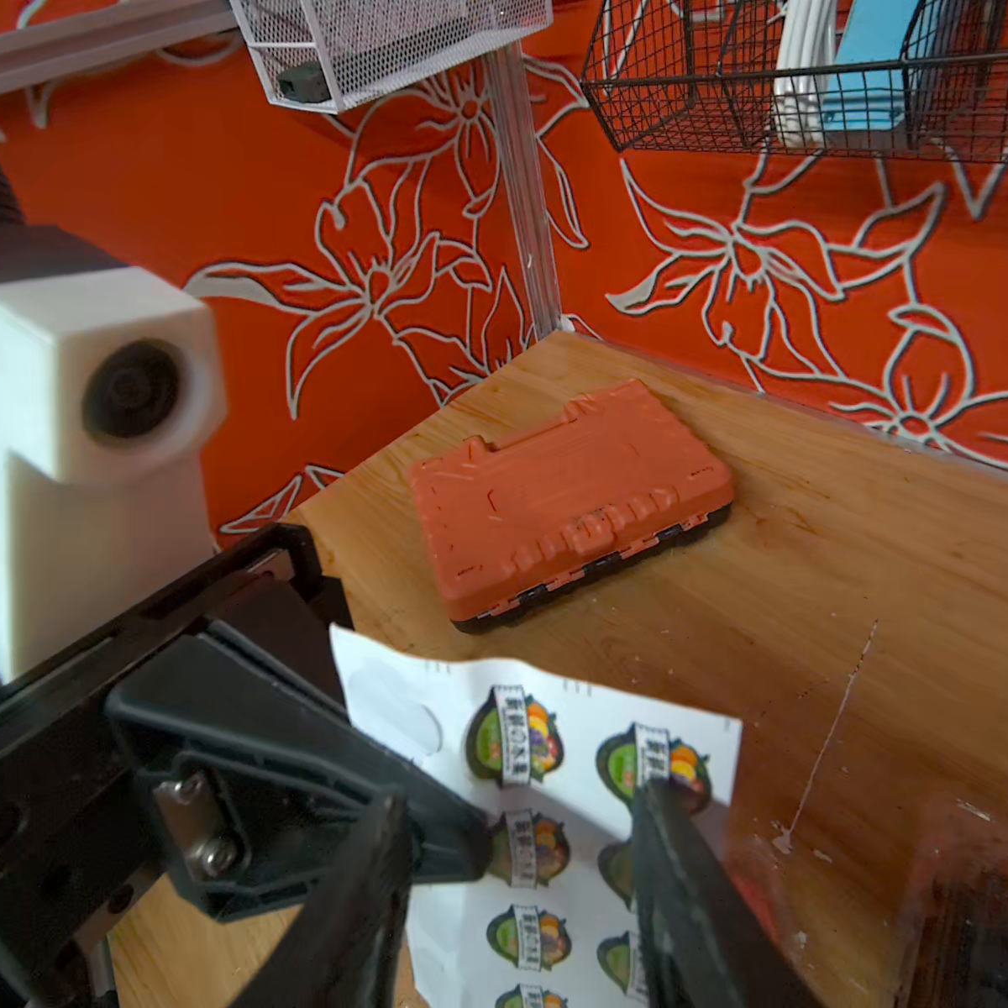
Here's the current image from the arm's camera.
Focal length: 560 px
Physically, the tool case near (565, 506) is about 26.4 cm in length.
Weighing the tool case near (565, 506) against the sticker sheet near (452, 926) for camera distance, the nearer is the sticker sheet.
